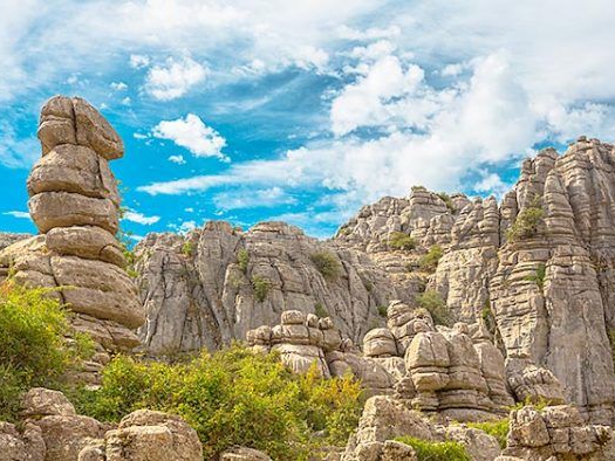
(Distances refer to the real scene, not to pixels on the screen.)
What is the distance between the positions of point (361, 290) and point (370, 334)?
2660 cm

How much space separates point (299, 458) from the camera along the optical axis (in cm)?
1761

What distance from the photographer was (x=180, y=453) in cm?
1117

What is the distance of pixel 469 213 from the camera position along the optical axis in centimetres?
7416

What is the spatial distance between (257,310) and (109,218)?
33.9m

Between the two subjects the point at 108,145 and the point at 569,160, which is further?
the point at 569,160

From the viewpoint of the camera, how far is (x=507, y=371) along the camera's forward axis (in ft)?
126

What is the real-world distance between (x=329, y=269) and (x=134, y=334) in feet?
139

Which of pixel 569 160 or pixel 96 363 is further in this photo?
pixel 569 160

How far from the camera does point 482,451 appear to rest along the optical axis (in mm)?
19634

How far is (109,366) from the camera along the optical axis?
62.4 feet

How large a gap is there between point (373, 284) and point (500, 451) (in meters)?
49.1

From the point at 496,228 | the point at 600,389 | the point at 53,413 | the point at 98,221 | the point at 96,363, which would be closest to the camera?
the point at 53,413

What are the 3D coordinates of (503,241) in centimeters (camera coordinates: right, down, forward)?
(1682, 96, 6866)

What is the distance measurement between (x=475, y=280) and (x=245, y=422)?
53.5 metres

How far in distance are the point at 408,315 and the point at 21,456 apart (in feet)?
101

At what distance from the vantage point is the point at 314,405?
100 ft

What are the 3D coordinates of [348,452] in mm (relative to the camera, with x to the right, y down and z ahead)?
(879, 4763, 17127)

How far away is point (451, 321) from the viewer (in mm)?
66026

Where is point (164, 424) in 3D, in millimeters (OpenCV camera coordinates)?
(-2100, 2848, 11722)

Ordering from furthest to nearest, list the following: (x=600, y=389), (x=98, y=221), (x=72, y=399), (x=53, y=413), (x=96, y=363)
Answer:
(x=600, y=389)
(x=98, y=221)
(x=96, y=363)
(x=72, y=399)
(x=53, y=413)

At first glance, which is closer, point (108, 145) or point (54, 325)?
point (54, 325)

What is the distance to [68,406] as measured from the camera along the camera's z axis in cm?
1387
